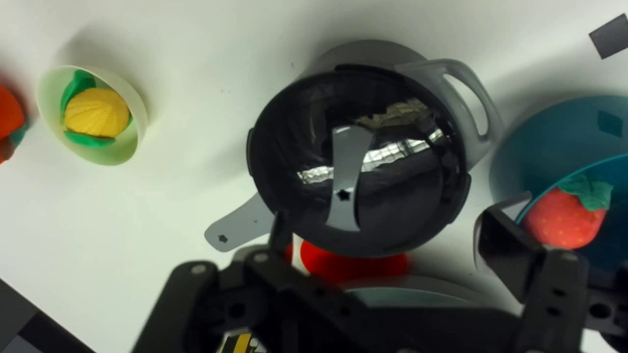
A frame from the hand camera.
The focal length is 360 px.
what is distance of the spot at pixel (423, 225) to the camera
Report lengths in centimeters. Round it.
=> 19 centimeters
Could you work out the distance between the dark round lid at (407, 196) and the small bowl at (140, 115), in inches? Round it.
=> 8 inches
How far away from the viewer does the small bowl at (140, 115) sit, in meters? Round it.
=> 0.27 meters
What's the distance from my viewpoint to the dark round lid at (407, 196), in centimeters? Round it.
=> 18 centimeters
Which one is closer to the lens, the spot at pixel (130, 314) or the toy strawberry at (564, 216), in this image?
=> the toy strawberry at (564, 216)
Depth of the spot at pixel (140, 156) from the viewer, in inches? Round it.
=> 13 inches
